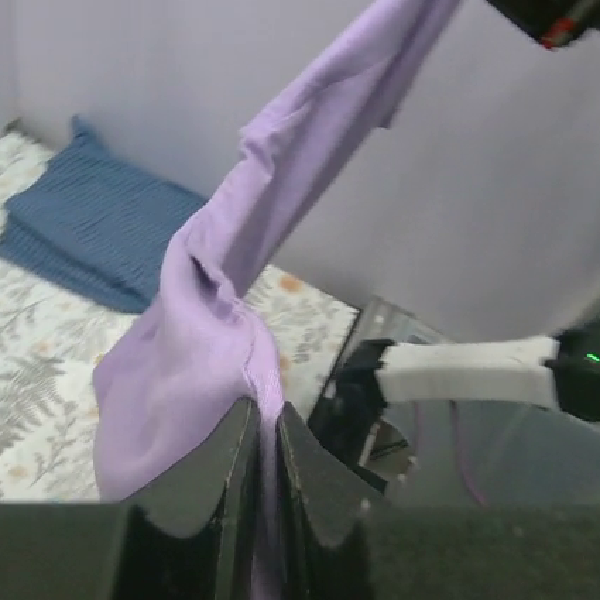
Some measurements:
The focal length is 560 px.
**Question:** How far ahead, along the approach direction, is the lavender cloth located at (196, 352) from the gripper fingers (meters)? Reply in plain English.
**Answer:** Measured along the approach axis, the fingertips are short of the lavender cloth located at (196, 352) by 0.015 m.

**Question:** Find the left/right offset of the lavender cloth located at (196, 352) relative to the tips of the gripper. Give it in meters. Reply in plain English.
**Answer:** The side-to-side move that centers the gripper on the lavender cloth located at (196, 352) is 0.019 m left.

